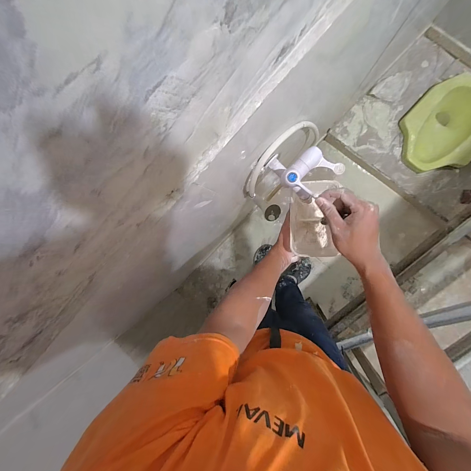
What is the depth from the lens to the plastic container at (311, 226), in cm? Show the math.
Edge pixels: (316, 180), (313, 257)
Real size across the view ≈ 19.2 cm
Apparent size = √((316 − 313)² + (257 − 180)²) = 77 px
Focal length ≈ 220 px
Distance = focal length × real size ÷ apparent size = 220 × 19.2 ÷ 77 = 54.9 cm
